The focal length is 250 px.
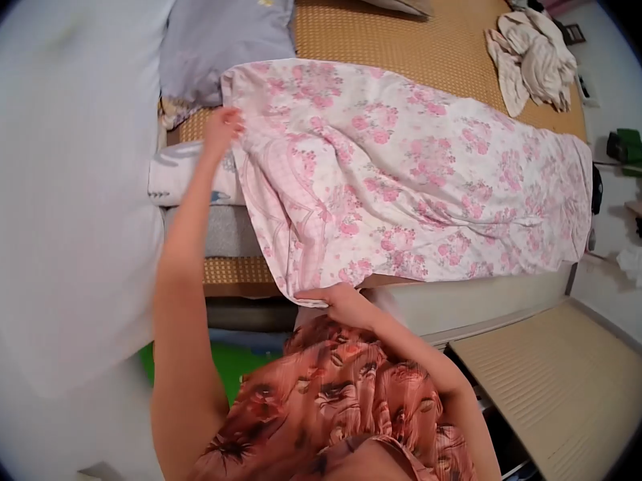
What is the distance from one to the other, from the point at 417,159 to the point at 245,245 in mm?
506

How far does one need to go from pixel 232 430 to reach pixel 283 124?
24.17 inches

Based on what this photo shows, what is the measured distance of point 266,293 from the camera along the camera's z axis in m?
0.715

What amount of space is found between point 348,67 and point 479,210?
56.0cm

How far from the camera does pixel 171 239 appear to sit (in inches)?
11.45

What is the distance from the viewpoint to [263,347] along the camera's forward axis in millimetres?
663

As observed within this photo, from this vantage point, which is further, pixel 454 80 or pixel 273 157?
pixel 454 80

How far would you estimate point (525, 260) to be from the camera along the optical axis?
0.767 meters

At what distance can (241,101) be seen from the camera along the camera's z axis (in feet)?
1.711

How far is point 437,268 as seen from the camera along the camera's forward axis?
0.737 m

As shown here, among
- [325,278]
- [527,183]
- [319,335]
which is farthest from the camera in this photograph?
[527,183]

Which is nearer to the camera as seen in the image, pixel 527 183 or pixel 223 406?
pixel 223 406

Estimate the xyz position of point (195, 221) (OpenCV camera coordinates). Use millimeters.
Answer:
(-180, -28, 321)

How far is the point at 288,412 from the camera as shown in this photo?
20.2 centimetres

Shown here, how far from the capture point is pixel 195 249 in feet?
1.009

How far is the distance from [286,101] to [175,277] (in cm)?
52.1

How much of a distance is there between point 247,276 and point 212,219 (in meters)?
0.213

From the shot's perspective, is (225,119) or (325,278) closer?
(225,119)

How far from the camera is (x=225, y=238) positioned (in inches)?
22.80

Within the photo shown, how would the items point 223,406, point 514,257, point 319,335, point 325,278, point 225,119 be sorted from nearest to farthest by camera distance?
1. point 223,406
2. point 225,119
3. point 319,335
4. point 325,278
5. point 514,257

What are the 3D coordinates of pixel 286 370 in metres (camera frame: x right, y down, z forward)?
(-0.039, 0.151, 0.256)

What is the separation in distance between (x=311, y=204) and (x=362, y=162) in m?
0.239

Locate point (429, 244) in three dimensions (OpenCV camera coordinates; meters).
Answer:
(0.333, 0.012, 0.703)
